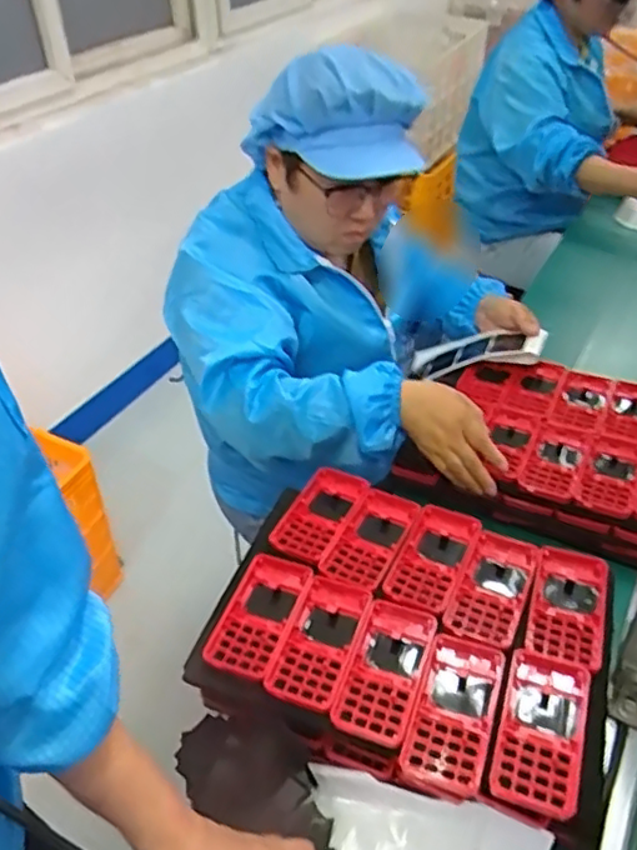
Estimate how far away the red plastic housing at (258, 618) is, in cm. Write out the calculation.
Edge pixels: (287, 560), (228, 673)
Real size: about 12.0 cm
Size in pixels = sqrt((287 - 228)^2 + (673 - 560)^2) = 127 px
Focal length: about 710 px
Depth = focal length * real size / size in pixels = 710 * 12.0 / 127 = 67.1 cm
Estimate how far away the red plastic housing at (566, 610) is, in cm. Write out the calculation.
Edge pixels: (580, 553), (560, 660)
Real size: about 10.1 cm
Size in pixels = sqrt((580 - 560)^2 + (660 - 553)^2) = 109 px
Depth = focal length * real size / size in pixels = 710 * 10.1 / 109 = 65.8 cm
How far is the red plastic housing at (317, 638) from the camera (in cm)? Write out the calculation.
Edge pixels: (340, 584), (292, 704)
Real size: about 11.8 cm
Size in pixels = sqrt((340 - 292)^2 + (704 - 584)^2) = 129 px
Depth = focal length * real size / size in pixels = 710 * 11.8 / 129 = 64.9 cm
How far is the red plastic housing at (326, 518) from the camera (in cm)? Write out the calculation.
Edge pixels: (349, 475), (289, 556)
Real size: about 10.7 cm
Size in pixels = sqrt((349 - 289)^2 + (556 - 475)^2) = 101 px
Depth = focal length * real size / size in pixels = 710 * 10.7 / 101 = 75.2 cm
